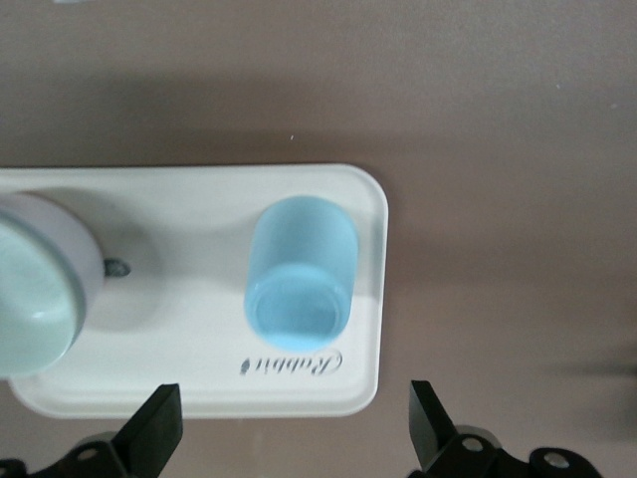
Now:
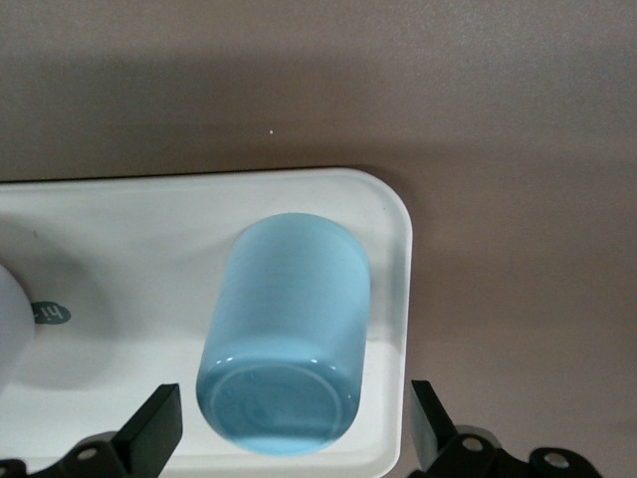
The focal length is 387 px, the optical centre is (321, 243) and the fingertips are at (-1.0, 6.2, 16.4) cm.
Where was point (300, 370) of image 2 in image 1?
[313, 284]
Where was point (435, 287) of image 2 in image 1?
[404, 254]
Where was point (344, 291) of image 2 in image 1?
[341, 245]
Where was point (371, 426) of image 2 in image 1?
[356, 368]
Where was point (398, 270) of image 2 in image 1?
[378, 240]
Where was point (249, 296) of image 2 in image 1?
[277, 244]
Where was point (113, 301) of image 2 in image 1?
[167, 259]
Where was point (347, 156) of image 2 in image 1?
[345, 155]
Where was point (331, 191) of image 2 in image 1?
[332, 180]
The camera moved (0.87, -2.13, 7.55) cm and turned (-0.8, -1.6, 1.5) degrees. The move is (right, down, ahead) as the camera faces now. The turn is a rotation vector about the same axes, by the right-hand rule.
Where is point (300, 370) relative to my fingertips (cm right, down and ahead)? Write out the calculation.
Same point in image 1: (313, 284)
Lens distortion: small
With the camera's turn undone = (313, 284) rotated by (0.8, 1.6, -1.5) degrees = (325, 279)
Shift in y = 279 - 370 = -91 px
Pixels from centre = 279 - 243 = 36 px
Depth = (focal length * move down - pixels from centre * move ahead) / shift = (387 * (-2.13) - 36 * 7.55) / (-91) = (-824.31 - 271.8) / (-91) = -1096.11 / (-91) = 12.0 cm
Right of the camera = (x - centre x) * depth / focal length = (300 - 321) * 12.0 / 387 = -0.7 cm
Down from the camera = (y - centre y) * depth / focal length = (370 - 243) * 12.0 / 387 = 3.9 cm
Offset = (right, down, depth) - fingertips = (-0.7, 3.9, 12.0) - (-1.0, 6.2, 16.4) = (0.3, -2.3, -4.4) cm
Between the fingers? no
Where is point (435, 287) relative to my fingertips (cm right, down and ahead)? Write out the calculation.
Same point in image 1: (404, 254)
Lens distortion: small
With the camera's turn undone = (404, 254) rotated by (0.8, 1.6, -1.5) degrees = (416, 246)
Shift in y = 246 - 287 = -41 px
Pixels from centre = 246 - 243 = 3 px
Depth = (focal length * move down - pixels from centre * move ahead) / shift = (387 * (-2.13) - 3 * 7.55) / (-41) = (-824.31 - 22.65) / (-41) = -846.96 / (-41) = 20.7 cm
Right of the camera = (x - centre x) * depth / focal length = (435 - 321) * 20.7 / 387 = 6.1 cm
Down from the camera = (y - centre y) * depth / focal length = (287 - 243) * 20.7 / 387 = 2.4 cm
Offset = (right, down, depth) - fingertips = (6.1, 2.4, 20.7) - (-1.0, 6.2, 16.4) = (7.1, -3.8, 4.3) cm
Between the fingers? no
